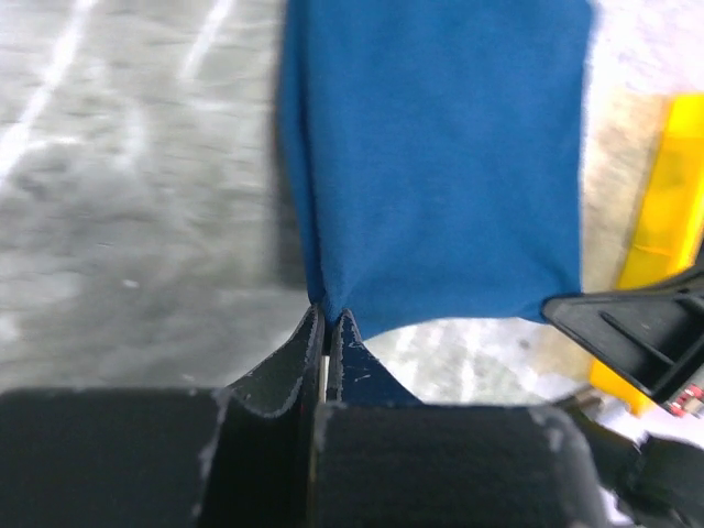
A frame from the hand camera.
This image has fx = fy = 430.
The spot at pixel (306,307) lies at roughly 0.19 m from the camera.
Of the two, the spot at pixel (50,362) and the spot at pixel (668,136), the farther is the spot at pixel (668,136).
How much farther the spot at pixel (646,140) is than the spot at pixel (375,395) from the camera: 0.38 m.
